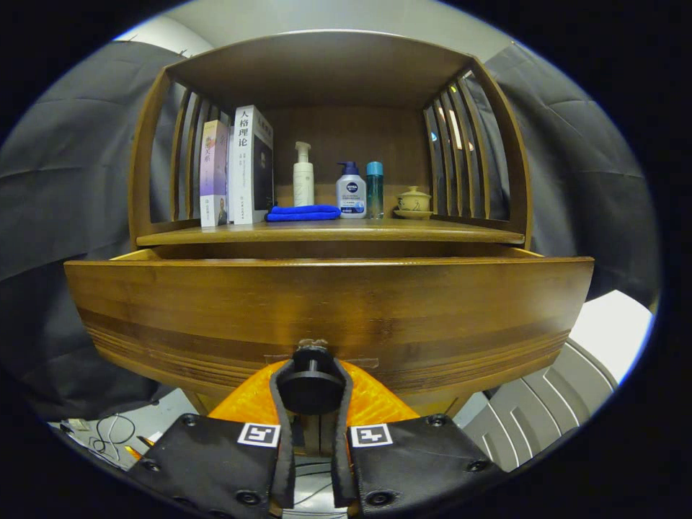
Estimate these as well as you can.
Q1. what is distance of the folded blue cloth located at <304, 213> to the camera
(A) 22.9 centimetres
(B) 75.0 centimetres
(C) 41.5 centimetres
A1. (C)

Q2. Can you see whether the countertop shelf located at <355, 232> or the spot at <166, 268> is farther from the camera?
(A) the spot at <166, 268>
(B) the countertop shelf located at <355, 232>
A2. (B)

Q3. Where along the depth axis is the wide brown wooden drawer located at <326, 311>, counting from the camera?
(A) 6.7 centimetres
(B) 13.7 centimetres
A3. (B)

Q4. How far away does the spot at <485, 274> sit from the point where this was shot?
(A) 30.3 centimetres
(B) 13.8 centimetres
A4. (B)

Q5. What is the true 3D distance from the small lidded ceramic cup located at <414, 201> to the countertop shelf located at <355, 232>?
(A) 45.5 centimetres
(B) 29.5 centimetres
A5. (B)

Q6. I want the one farther from the camera, the round black drawer knob located at <312, 382> or the spot at <268, 195>.
(A) the round black drawer knob located at <312, 382>
(B) the spot at <268, 195>
A6. (B)

